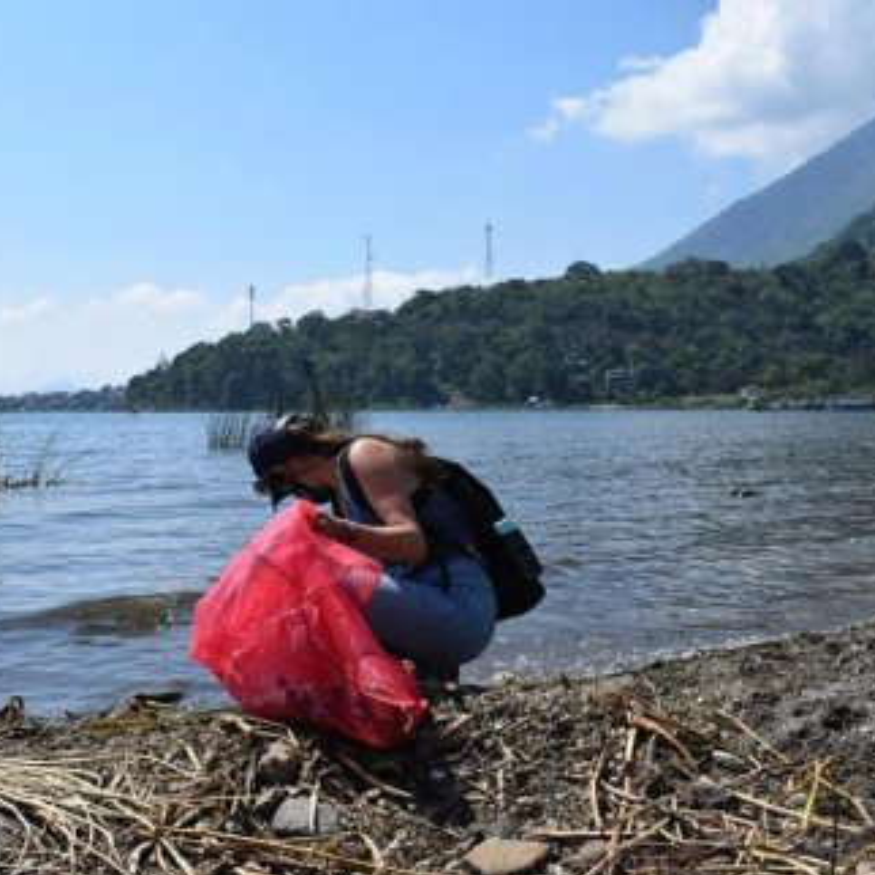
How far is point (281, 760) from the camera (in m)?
3.355
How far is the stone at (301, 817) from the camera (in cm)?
313.5
